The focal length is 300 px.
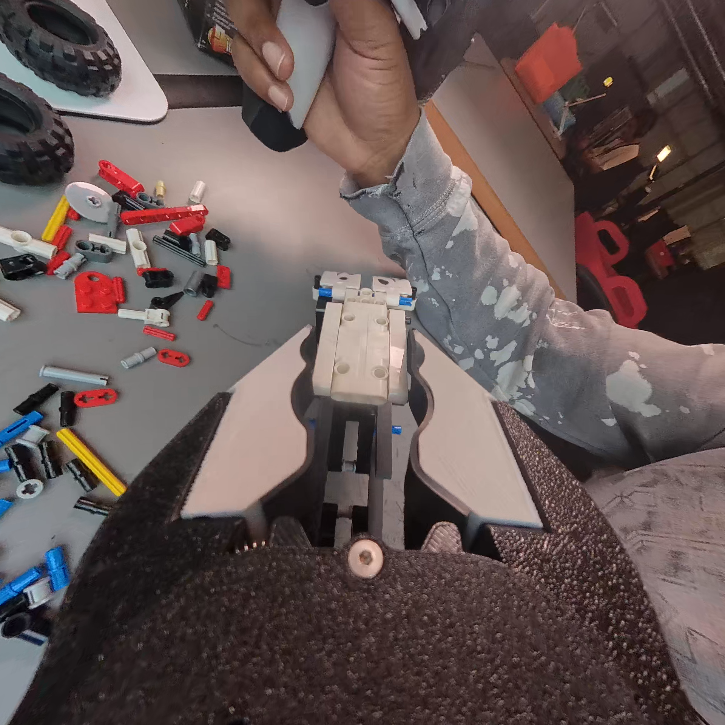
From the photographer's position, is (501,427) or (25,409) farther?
(25,409)

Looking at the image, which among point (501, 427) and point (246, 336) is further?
point (246, 336)

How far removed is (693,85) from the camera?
3538 millimetres

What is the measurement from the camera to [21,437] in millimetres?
131

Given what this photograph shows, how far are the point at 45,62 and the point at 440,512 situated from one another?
303 mm

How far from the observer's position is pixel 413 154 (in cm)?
21.2

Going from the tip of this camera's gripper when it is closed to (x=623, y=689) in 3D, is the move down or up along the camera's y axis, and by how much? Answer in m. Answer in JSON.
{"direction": "down", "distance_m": 0.056}

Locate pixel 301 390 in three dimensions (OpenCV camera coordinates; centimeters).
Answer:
(-2.0, 0.9, 10.1)

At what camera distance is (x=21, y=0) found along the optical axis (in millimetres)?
167

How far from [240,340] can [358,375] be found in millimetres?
118

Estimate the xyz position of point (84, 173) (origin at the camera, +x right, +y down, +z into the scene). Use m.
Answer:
(-0.168, -0.114, 0.184)

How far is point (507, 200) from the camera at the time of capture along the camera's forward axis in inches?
24.01

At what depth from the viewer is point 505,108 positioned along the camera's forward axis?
999mm

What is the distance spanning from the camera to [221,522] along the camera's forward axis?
61 millimetres

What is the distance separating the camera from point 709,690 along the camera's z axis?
0.194 metres

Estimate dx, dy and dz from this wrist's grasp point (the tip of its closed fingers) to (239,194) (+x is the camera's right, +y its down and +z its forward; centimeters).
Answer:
(-10.2, -12.4, 9.9)

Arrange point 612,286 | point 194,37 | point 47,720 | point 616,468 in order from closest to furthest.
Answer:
1. point 47,720
2. point 194,37
3. point 616,468
4. point 612,286

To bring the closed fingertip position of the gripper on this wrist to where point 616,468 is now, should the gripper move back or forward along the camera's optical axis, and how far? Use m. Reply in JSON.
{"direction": "forward", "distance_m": 0.204}

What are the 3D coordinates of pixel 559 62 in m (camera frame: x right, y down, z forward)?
(1.243, -1.891, 1.919)

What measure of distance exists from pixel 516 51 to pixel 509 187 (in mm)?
3164

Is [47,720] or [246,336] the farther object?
[246,336]

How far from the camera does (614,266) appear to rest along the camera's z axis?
3.547 metres

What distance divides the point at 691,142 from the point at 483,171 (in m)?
5.543

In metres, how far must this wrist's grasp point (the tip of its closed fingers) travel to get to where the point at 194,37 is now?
0.340

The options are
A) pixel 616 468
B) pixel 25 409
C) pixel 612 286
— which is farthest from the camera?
pixel 612 286

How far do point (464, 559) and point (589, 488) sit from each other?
0.366 m
